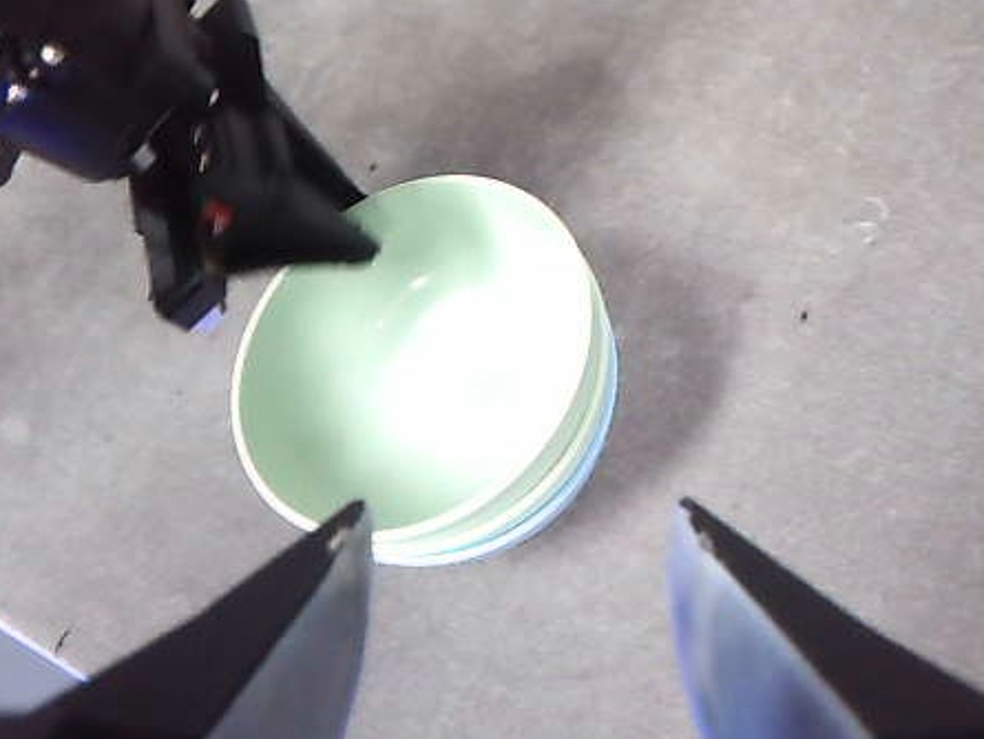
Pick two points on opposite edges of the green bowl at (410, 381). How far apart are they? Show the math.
True size ≈ 13.3 cm
Edges: (239, 451), (586, 270)
Apparent size = √((586 - 239)² + (451 - 270)²) = 391 px
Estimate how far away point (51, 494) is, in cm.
44.5
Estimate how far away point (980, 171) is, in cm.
41.1
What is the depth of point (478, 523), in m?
0.313
